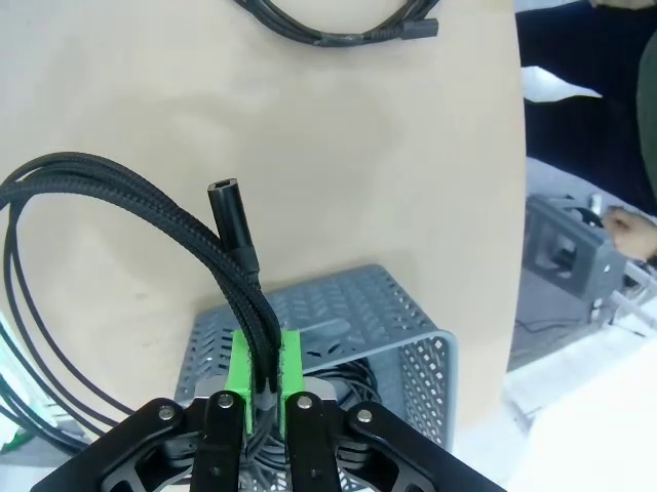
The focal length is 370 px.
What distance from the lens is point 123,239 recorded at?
301 mm

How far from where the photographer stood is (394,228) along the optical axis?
1.162ft

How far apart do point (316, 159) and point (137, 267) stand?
0.19m

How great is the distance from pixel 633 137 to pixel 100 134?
65.4cm

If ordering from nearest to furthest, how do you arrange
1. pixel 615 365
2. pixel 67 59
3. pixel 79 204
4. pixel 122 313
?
pixel 67 59, pixel 79 204, pixel 122 313, pixel 615 365

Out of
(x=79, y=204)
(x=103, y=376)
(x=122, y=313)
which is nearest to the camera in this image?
(x=79, y=204)

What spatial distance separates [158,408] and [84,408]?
1.334 feet

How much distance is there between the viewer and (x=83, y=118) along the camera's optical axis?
0.817 feet

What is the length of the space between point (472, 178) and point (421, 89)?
0.10 metres

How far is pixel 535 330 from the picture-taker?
173.1cm

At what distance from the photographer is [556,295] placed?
5.444 feet

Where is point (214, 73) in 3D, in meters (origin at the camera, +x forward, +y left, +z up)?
(0.262, 0.090, 0.144)

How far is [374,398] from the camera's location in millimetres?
407

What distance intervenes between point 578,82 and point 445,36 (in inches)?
15.99

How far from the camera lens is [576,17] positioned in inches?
16.53

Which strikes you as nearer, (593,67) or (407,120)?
(407,120)

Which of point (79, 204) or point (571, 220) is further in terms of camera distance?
point (571, 220)

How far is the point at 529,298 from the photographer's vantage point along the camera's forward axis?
5.306 feet

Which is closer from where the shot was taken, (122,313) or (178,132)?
(178,132)

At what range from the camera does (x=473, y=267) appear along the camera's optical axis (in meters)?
0.39

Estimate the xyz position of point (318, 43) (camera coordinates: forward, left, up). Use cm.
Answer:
(25.7, 0.7, 16.4)

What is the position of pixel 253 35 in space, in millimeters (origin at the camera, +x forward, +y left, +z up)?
(255, 59, 174)

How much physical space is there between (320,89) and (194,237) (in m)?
0.22
